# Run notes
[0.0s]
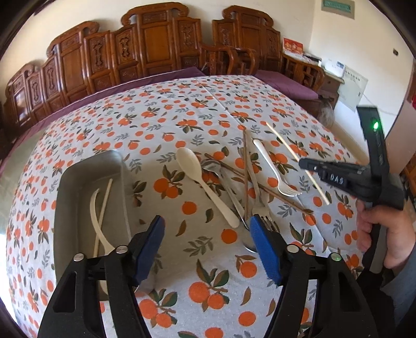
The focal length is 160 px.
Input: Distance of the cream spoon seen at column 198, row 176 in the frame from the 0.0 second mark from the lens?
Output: ~9.9 in
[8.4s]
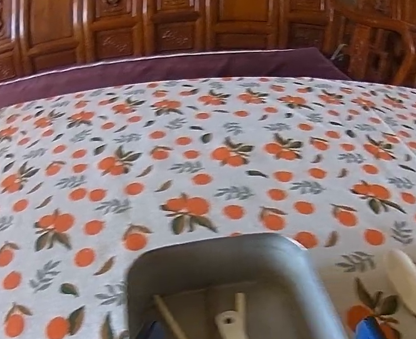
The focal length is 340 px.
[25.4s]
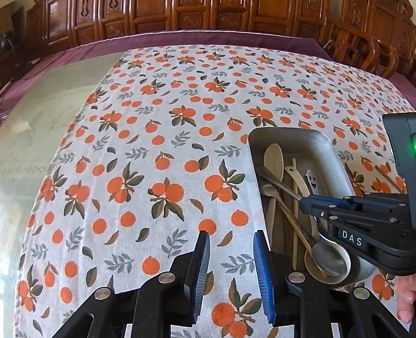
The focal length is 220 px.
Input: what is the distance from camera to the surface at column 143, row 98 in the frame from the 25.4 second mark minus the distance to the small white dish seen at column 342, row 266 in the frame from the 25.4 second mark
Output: ~9.0 in
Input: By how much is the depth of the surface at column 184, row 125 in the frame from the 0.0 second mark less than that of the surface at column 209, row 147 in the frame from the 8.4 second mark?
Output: 3.4 in
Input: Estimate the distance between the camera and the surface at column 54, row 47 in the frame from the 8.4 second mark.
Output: ~45.5 in
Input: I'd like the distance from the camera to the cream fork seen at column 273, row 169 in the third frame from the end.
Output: ~10.5 in
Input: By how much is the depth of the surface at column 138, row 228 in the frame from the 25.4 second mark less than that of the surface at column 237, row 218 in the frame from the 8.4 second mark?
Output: 3.0 in
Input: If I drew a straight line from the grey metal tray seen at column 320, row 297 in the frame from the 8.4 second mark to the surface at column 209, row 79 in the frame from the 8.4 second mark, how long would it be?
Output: ~20.0 in
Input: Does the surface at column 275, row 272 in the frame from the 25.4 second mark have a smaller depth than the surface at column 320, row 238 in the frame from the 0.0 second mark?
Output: yes
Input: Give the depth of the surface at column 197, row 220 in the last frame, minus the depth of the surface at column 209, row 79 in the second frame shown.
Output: -14.9 in
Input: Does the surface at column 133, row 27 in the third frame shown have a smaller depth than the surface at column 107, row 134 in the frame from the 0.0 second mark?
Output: no
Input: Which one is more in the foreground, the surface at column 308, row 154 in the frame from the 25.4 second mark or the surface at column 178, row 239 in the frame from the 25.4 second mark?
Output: the surface at column 178, row 239 in the frame from the 25.4 second mark
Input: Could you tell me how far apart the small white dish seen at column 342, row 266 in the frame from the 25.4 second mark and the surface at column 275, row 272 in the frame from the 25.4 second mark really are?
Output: ~6.5 in
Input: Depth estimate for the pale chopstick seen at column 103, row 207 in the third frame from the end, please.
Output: ~8.2 in
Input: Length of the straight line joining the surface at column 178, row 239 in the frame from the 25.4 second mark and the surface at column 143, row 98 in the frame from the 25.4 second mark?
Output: ~11.8 in
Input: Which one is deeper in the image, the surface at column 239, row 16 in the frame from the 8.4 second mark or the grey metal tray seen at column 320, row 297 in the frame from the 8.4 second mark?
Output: the surface at column 239, row 16 in the frame from the 8.4 second mark
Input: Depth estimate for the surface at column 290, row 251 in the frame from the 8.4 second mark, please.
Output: ~9.0 in
